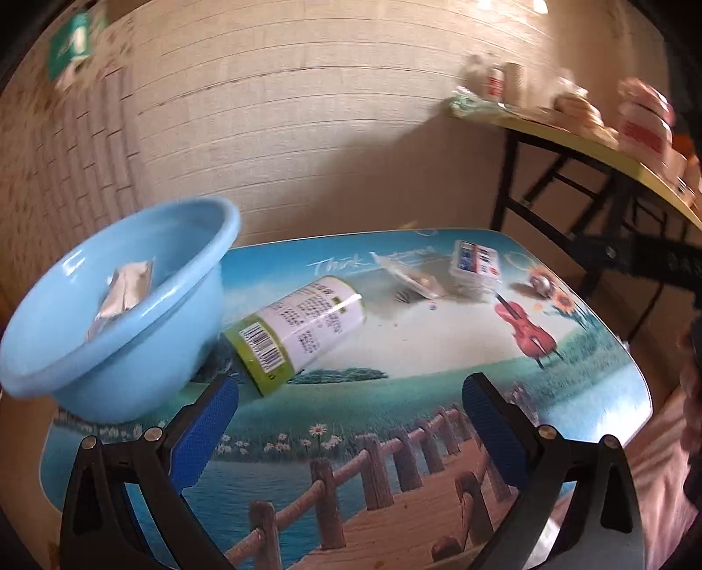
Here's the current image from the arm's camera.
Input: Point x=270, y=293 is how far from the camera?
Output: 25.7 centimetres
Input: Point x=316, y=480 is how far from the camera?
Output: 12.1 centimetres
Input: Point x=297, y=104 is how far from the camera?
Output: 54.5 centimetres
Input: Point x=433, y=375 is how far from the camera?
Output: 17.7 centimetres
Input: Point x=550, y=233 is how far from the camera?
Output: 50.4 centimetres
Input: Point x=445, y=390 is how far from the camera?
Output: 16.7 centimetres
